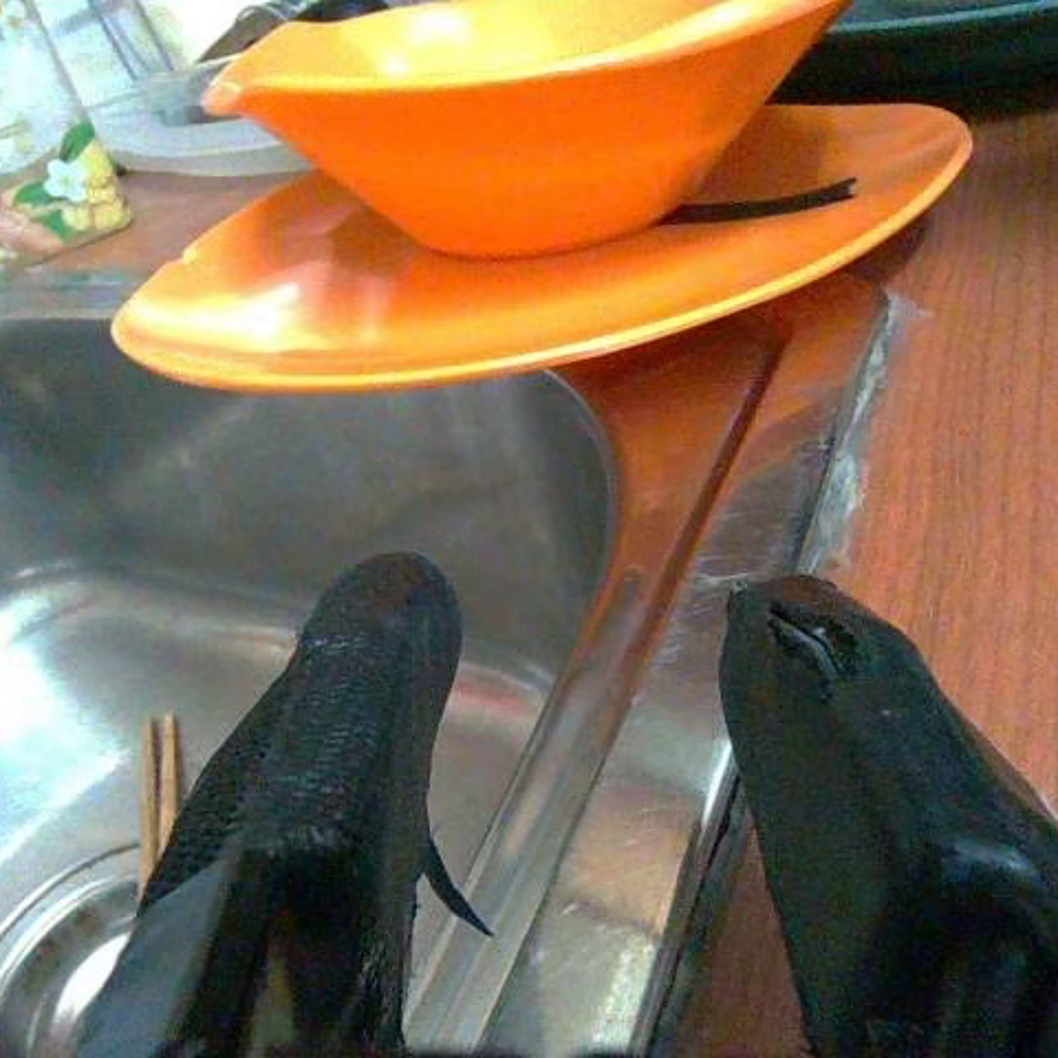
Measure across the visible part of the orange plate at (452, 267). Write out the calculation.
Actual size: about 20.0 cm
Edge pixels: (115, 317), (935, 196)
Apparent size = sqrt((935 - 115)^2 + (317 - 196)^2) = 829 px
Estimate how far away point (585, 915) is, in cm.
11.3
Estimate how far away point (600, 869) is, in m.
0.12
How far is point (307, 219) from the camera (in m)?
0.29
